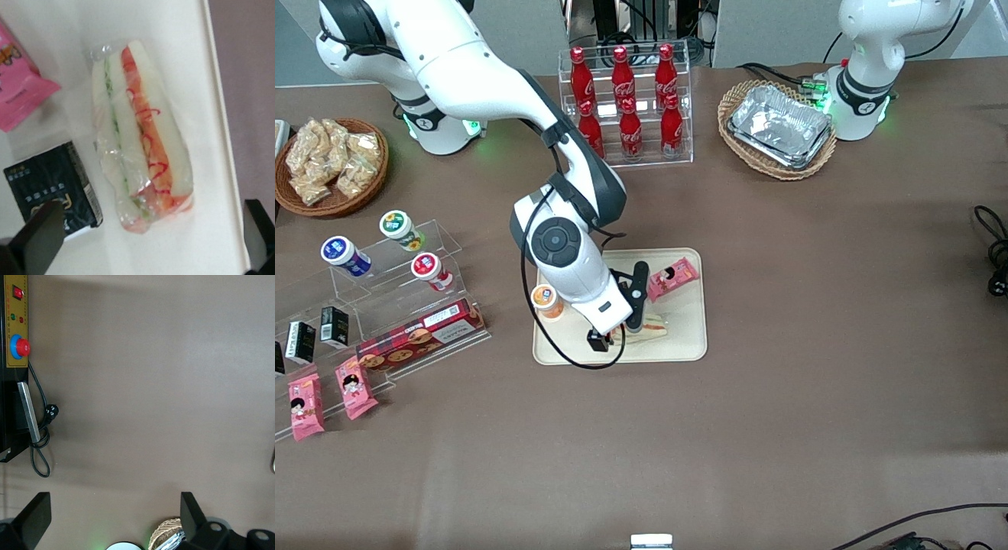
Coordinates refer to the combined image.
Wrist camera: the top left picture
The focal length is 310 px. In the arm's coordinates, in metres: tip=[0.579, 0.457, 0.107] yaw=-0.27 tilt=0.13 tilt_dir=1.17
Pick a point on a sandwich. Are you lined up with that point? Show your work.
Sandwich: pixel (143, 145)
Spot straight below the gripper: (160, 175)
Gap right in the picture ≈ -0.011 m
Gap up in the picture ≈ 0.021 m
Picture right, in the arm's axes = (cos(yaw), sin(yaw)) = (cos(-0.27), sin(-0.27)) = (0.964, -0.267)
Picture up, in the arm's axes = (-sin(yaw), cos(yaw)) = (0.267, 0.964)
Move = gap right · picture right + gap up · picture up = -0.011 · (0.964, -0.267) + 0.021 · (0.267, 0.964) = (-0.005, 0.023) m
Goal = tip + move = (0.579, 0.457) + (-0.005, 0.023) = (0.574, 0.480) m
Distance to move = √((-0.005)² + 0.023²) = 0.024 m
Lined up (within 0.02 m)? 0.024 ≥ 0.02, so no
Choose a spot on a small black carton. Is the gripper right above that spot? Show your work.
Small black carton: pixel (54, 190)
Spot straight below the gripper: (160, 175)
Gap right in the picture ≈ -0.083 m
Gap up in the picture ≈ -0.017 m
Picture right, in the arm's axes = (cos(yaw), sin(yaw)) = (cos(-0.27), sin(-0.27)) = (0.964, -0.267)
Picture up, in the arm's axes = (-sin(yaw), cos(yaw)) = (0.267, 0.964)
Move = gap right · picture right + gap up · picture up = -0.083 · (0.964, -0.267) + (-0.017) · (0.267, 0.964) = (-0.085, 0.006) m
Goal = tip + move = (0.579, 0.457) + (-0.085, 0.006) = (0.494, 0.463) m
Distance to move = √((-0.085)² + 0.006²) = 0.085 m
Lined up (within 0.02 m)? 0.085 ≥ 0.02, so no
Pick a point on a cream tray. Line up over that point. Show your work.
Cream tray: pixel (157, 1)
Spot straight below the gripper: (160, 175)
Gap right in the picture ≈ -0.002 m
Gap up in the picture ≈ 0.138 m
Picture right, in the arm's axes = (cos(yaw), sin(yaw)) = (cos(-0.27), sin(-0.27)) = (0.964, -0.267)
Picture up, in the arm's axes = (-sin(yaw), cos(yaw)) = (0.267, 0.964)
Move = gap right · picture right + gap up · picture up = -0.002 · (0.964, -0.267) + 0.138 · (0.267, 0.964) = (0.035, 0.134) m
Goal = tip + move = (0.579, 0.457) + (0.035, 0.134) = (0.614, 0.591) m
Distance to move = √(0.035² + 0.134²) = 0.138 m
Already lined up (within 0.02 m)? 0.138 ≥ 0.02, so no
